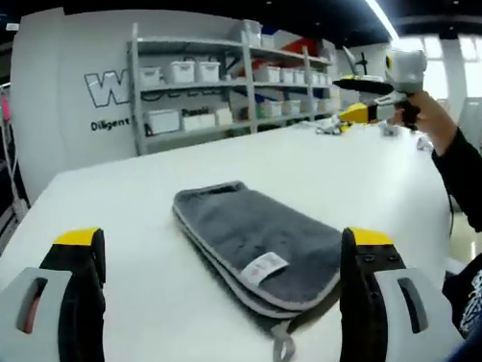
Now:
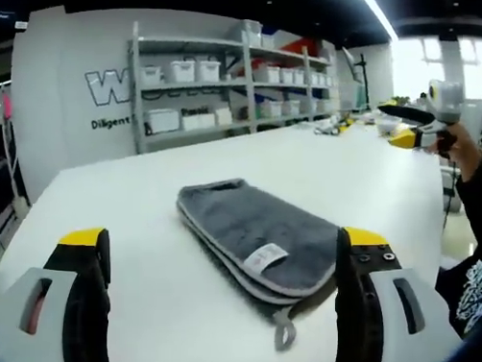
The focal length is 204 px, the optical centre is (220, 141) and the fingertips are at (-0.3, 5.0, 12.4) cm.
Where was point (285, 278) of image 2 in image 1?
[285, 290]
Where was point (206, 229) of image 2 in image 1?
[203, 236]
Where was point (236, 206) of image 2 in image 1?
[234, 212]
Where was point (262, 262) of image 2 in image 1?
[260, 273]
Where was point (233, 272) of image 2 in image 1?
[230, 283]
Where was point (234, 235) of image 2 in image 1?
[232, 244]
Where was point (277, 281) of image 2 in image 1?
[275, 294]
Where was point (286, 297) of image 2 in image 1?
[285, 310]
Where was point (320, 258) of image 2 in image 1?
[321, 269]
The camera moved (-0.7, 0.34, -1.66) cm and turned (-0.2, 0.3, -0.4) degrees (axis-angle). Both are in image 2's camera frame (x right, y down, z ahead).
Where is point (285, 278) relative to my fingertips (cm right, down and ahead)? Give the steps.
Same point in image 1: (285, 290)
Lens distortion: too large to triangulate
Estimated depth ≈ 17.7 cm
Right of the camera ≈ 7.1 cm
Down from the camera ≈ 14.8 cm
From the fingertips = (right, down, depth) - fingertips = (7.1, 14.8, 17.7) - (-0.3, 5.0, 12.4) = (7.4, 9.8, 5.3) cm
Is that point where the fingertips would close? no
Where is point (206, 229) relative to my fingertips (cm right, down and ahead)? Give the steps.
Same point in image 1: (203, 236)
Lens distortion: small
With the camera's turn undone = (203, 236) rotated by (0.2, -0.3, 0.4) degrees = (201, 235)
Parallax in y = 235 - 229 = 6 px, too small to triangulate
Estimated depth ≈ 30.6 cm
Right of the camera ≈ -2.1 cm
Down from the camera ≈ 14.0 cm
From the fingertips = (right, down, depth) - fingertips = (-2.1, 14.0, 30.6) - (-0.3, 5.0, 12.4) = (-1.8, 9.0, 18.2) cm
Is that point where the fingertips would close? no
